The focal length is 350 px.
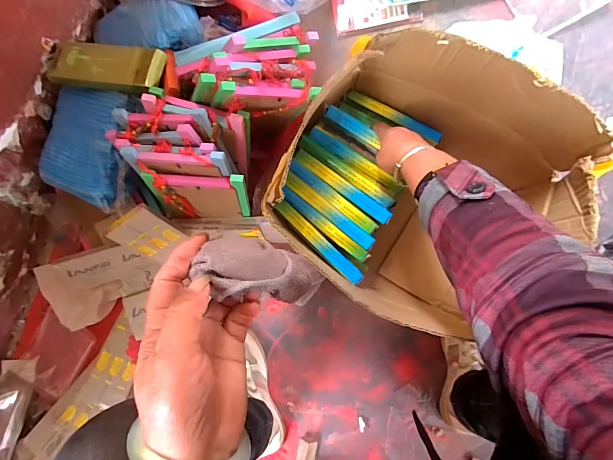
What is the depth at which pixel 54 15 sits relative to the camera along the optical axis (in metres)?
0.582

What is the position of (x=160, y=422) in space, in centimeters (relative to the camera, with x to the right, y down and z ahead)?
(-8.1, 10.7, 18.6)

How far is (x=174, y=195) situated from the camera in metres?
0.542

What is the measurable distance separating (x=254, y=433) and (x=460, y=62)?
2.028ft

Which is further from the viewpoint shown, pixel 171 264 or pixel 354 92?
pixel 354 92

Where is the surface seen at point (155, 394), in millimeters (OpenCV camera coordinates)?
(-86, 92, 188)

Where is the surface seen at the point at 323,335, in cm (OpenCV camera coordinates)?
(3.1, 21.3, 70.4)

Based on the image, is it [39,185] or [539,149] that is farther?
[39,185]

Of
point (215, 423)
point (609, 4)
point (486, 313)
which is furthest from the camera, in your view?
point (609, 4)

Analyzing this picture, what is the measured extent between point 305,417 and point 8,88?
80.1cm

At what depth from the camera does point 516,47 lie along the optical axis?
55.4 cm

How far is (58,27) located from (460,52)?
67.6 cm

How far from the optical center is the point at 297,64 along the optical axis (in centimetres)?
51.6

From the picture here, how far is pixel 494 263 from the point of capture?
0.993 ft

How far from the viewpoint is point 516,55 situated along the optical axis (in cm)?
55.3

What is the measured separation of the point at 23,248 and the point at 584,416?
0.881 meters

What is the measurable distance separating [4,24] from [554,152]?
85.8 cm

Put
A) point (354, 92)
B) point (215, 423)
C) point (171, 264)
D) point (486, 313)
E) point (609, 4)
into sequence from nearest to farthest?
point (215, 423)
point (171, 264)
point (486, 313)
point (354, 92)
point (609, 4)

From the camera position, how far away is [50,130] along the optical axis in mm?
616

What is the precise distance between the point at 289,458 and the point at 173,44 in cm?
81.6

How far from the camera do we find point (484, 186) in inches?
13.71

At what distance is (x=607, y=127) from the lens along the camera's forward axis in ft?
1.438
